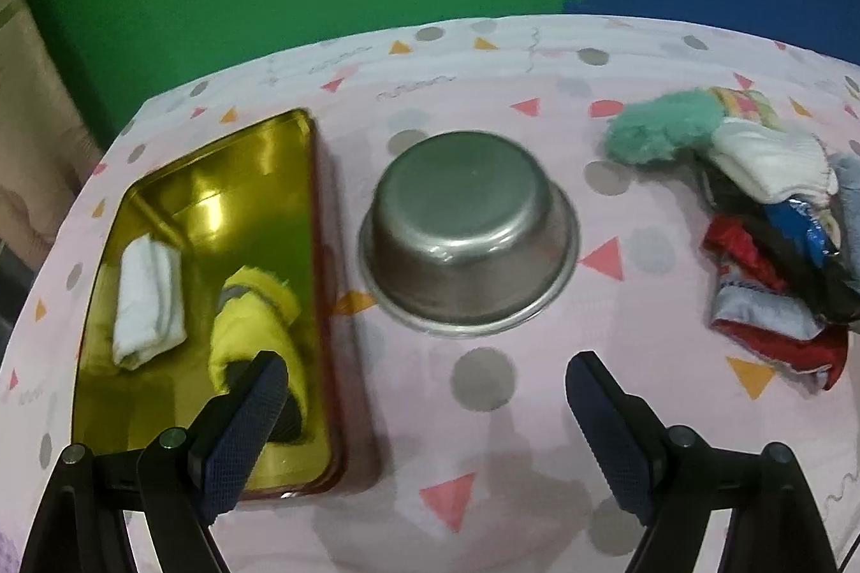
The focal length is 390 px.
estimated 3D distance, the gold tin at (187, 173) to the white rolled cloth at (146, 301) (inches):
4.4
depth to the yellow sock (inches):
6.8
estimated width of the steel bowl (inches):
4.4
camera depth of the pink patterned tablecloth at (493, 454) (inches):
6.1
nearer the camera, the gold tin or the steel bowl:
steel bowl
